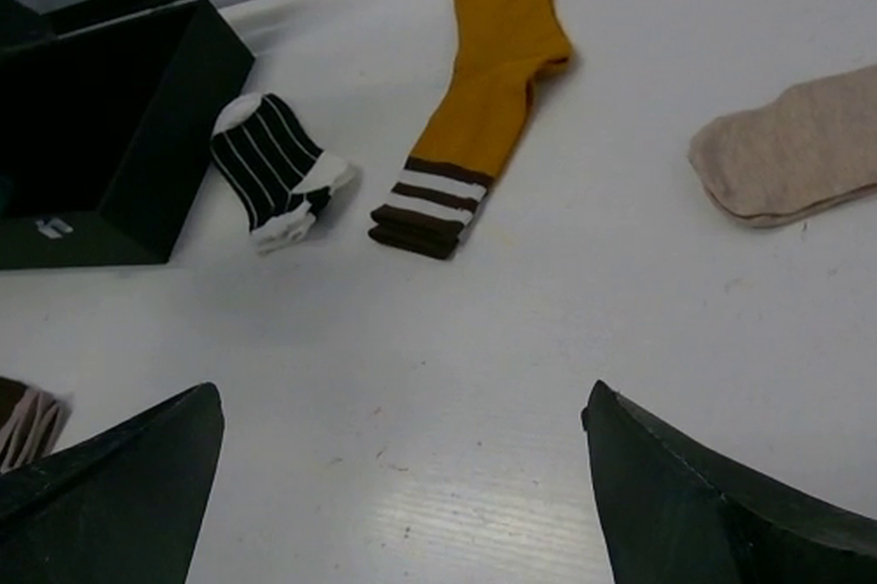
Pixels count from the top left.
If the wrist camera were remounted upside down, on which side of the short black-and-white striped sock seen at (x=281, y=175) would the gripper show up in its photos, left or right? left
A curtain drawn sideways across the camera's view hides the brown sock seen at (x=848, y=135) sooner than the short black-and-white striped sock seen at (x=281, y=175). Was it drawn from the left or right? right
